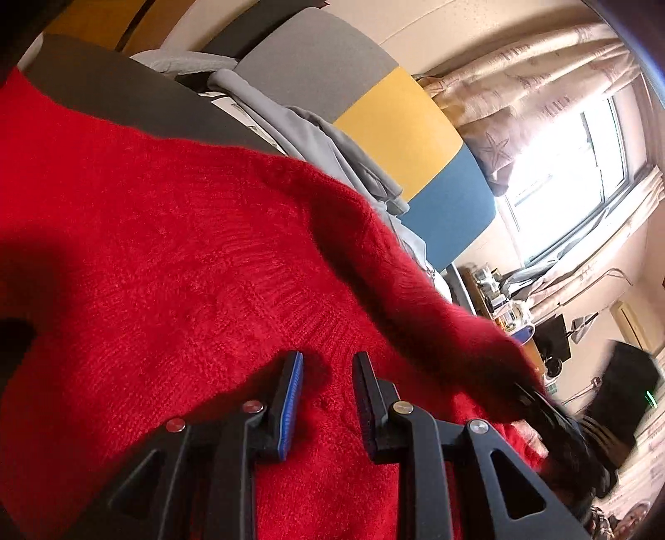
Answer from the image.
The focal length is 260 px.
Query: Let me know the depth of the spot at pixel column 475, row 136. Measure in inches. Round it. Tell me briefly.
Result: Depth: 30 inches.
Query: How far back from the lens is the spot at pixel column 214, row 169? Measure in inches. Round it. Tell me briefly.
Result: Roughly 6 inches from the viewpoint.
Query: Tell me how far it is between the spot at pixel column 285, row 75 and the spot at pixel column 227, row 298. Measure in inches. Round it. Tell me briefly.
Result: About 32 inches.
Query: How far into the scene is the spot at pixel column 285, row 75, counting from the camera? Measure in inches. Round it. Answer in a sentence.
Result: The depth is 23 inches.
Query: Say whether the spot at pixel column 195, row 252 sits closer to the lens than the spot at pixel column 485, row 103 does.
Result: yes
